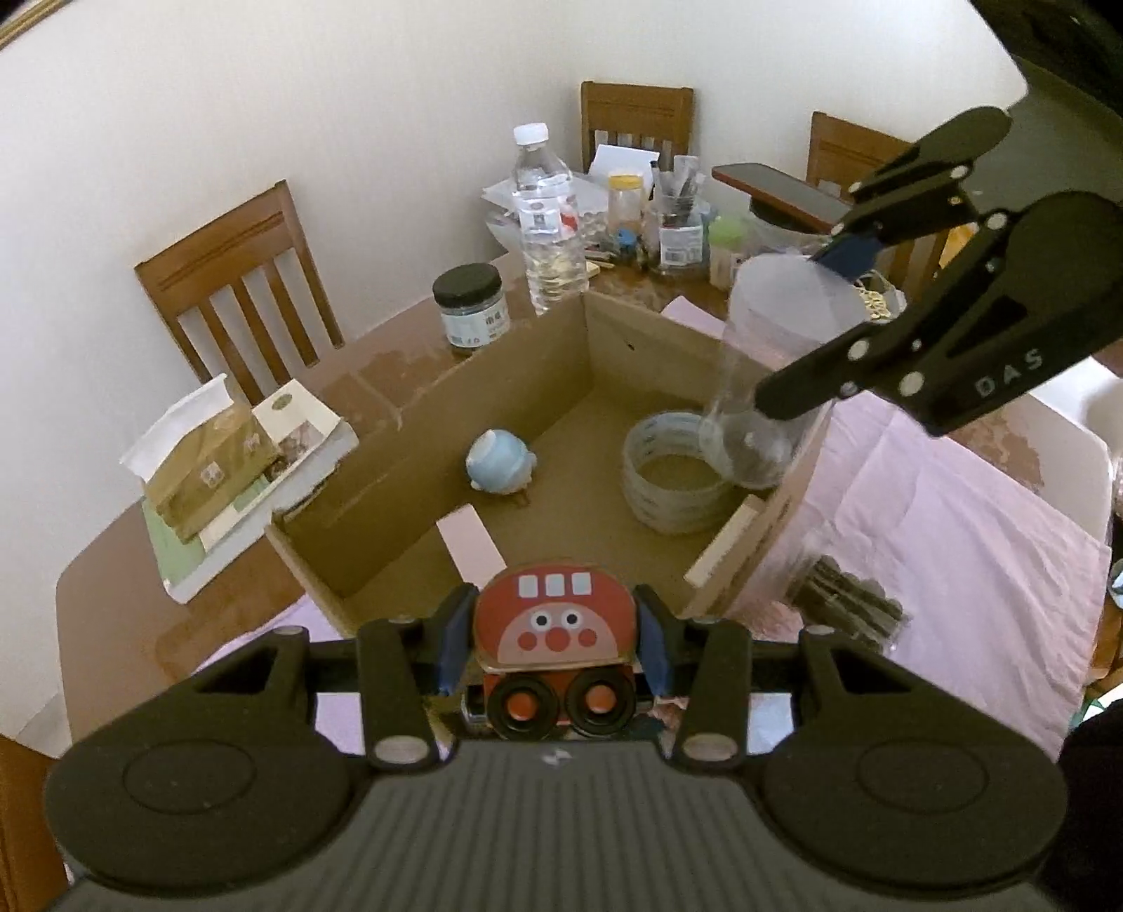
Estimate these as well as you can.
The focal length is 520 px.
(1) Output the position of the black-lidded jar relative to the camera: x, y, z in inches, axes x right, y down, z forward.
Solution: (-3.2, -6.4, 19.6)
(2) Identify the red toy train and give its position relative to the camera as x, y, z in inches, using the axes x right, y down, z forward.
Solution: (0.0, 1.5, 5.0)
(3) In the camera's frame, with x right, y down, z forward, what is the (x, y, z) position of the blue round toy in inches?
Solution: (-1.5, -0.2, 14.5)
